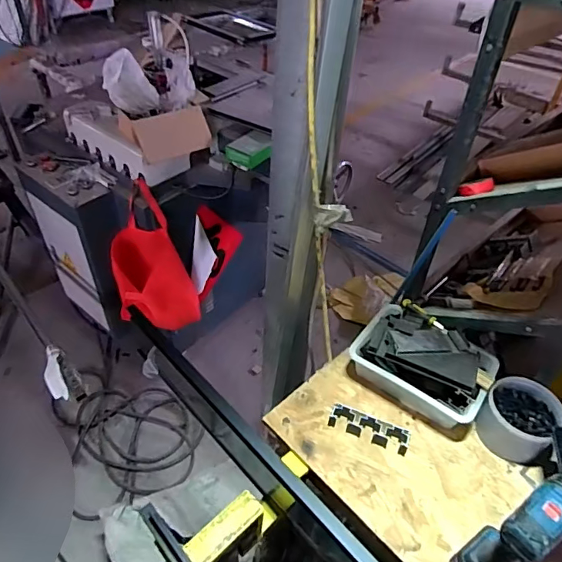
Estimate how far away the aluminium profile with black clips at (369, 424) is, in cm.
79.4
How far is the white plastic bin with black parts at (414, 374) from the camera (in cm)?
86.0
